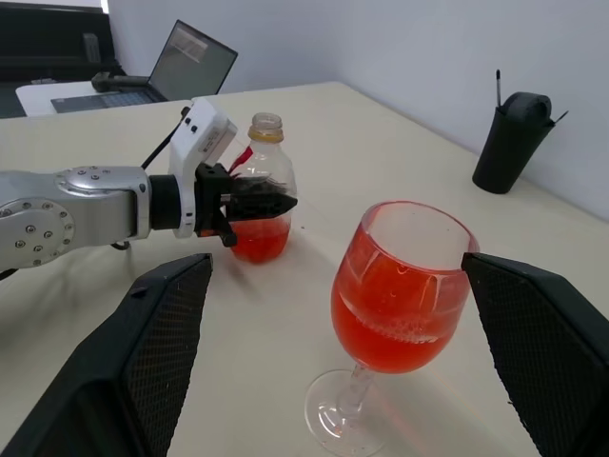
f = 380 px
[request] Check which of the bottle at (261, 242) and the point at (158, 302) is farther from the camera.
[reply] bottle at (261, 242)
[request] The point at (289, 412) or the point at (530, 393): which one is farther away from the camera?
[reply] point at (289, 412)
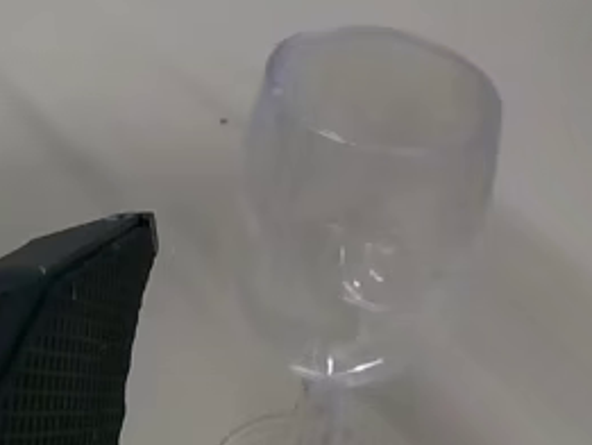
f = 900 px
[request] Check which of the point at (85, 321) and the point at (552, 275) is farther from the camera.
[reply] point at (552, 275)
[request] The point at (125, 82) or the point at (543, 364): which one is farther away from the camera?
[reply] point at (125, 82)
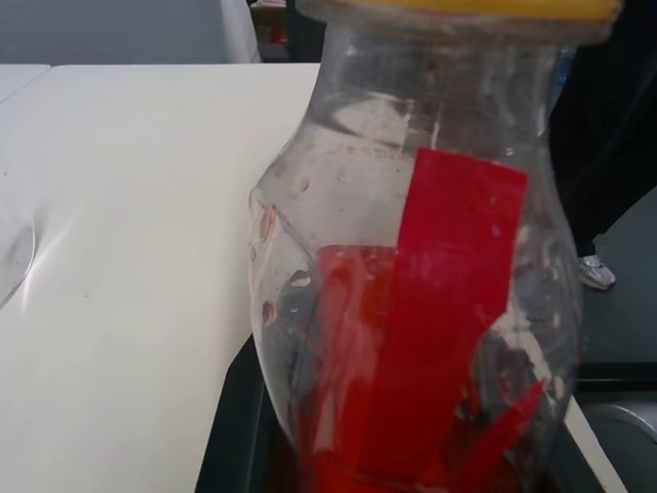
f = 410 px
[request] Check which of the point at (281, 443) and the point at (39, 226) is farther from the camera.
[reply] point at (39, 226)
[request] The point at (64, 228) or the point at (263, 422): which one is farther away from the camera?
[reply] point at (64, 228)
